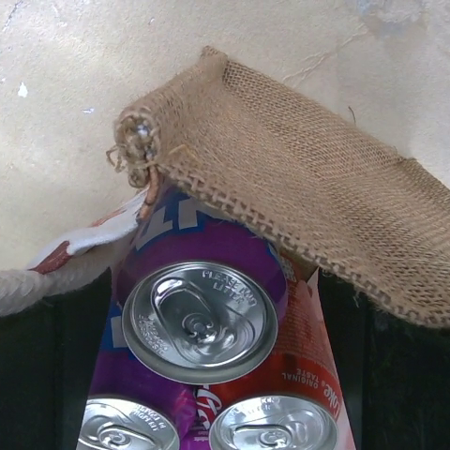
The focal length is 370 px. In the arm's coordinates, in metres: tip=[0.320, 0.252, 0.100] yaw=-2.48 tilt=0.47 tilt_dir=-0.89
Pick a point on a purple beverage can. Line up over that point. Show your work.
Purple beverage can: pixel (202, 288)
Spot straight below the gripper: (214, 268)
Error right in the image ≈ -0.003 m
Error up in the image ≈ 0.009 m (measured parallel to the ground, though from here the point appears below the landing spot)
Image right, in the arm's axes = (cos(yaw), sin(yaw)) = (cos(-2.48), sin(-2.48)) = (-0.789, -0.614)
Image up, in the arm's axes = (-sin(yaw), cos(yaw)) = (0.614, -0.789)
Move = error right × image right + error up × image up = -0.003 × (-0.789, -0.614) + 0.009 × (0.614, -0.789) = (0.008, -0.005) m
Target = tip + move = (0.320, 0.252) + (0.008, -0.005) = (0.328, 0.247) m
Length of the move = √(0.008² + (-0.005)²) = 0.009 m
Lined up already (within 0.02 m)? 0.009 < 0.02, so yes
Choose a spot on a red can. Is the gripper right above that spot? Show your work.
Red can: pixel (284, 405)
Spot straight below the gripper: (214, 268)
Error right in the image ≈ 0.028 m
Error up in the image ≈ -0.047 m
Image right, in the arm's axes = (cos(yaw), sin(yaw)) = (cos(-2.48), sin(-2.48)) = (-0.789, -0.614)
Image up, in the arm's axes = (-sin(yaw), cos(yaw)) = (0.614, -0.789)
Move = error right × image right + error up × image up = 0.028 × (-0.789, -0.614) + (-0.047) × (0.614, -0.789) = (-0.051, 0.020) m
Target = tip + move = (0.320, 0.252) + (-0.051, 0.020) = (0.269, 0.272) m
Length of the move = √((-0.051)² + 0.020²) = 0.055 m
Lined up (within 0.02 m)? 0.055 ≥ 0.02, so no
